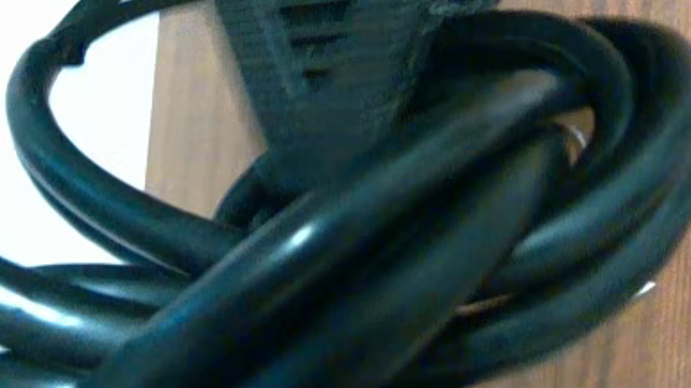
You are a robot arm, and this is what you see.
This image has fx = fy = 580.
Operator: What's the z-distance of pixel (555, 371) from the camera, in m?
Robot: 0.268m or so.
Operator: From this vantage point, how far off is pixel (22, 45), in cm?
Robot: 46.1cm or so.
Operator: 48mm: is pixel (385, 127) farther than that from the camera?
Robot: yes
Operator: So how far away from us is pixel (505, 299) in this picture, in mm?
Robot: The camera is 78mm from pixel (505, 299).
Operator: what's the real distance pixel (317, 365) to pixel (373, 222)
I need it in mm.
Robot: They're about 17mm apart.
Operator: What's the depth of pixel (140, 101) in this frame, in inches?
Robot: That's 21.0in.
